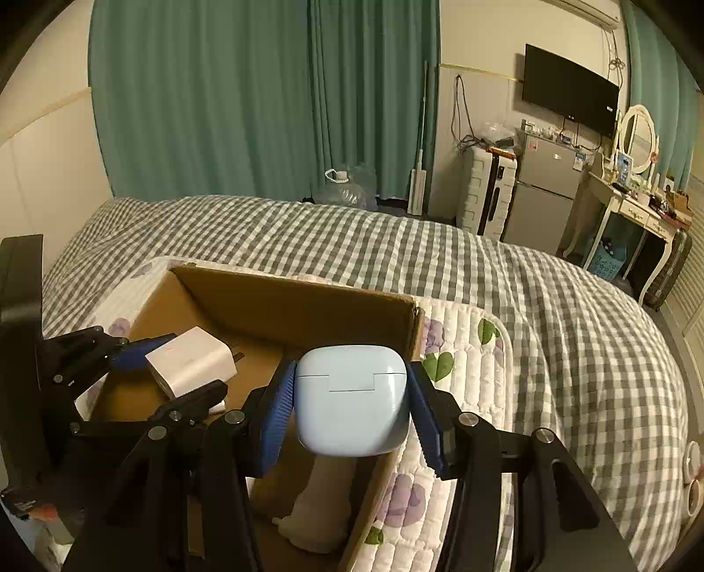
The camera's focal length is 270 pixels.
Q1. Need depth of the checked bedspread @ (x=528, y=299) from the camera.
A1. 281 mm.

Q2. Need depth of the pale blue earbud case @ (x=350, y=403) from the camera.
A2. 100 mm.

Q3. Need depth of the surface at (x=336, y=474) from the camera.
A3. 172 mm.

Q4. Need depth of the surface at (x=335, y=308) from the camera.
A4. 187 mm.

